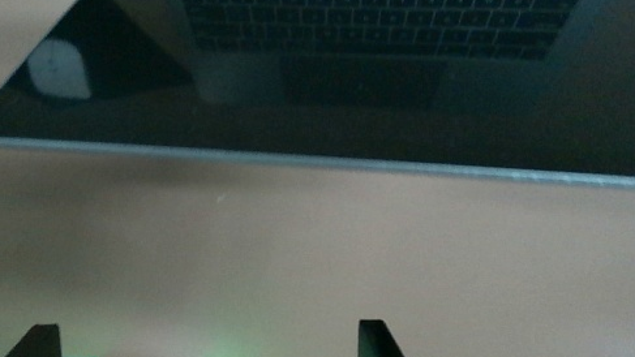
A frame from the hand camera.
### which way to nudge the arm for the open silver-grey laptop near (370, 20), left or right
Right

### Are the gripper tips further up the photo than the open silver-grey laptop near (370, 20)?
No

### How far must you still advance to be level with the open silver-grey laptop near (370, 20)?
7.4 centimeters

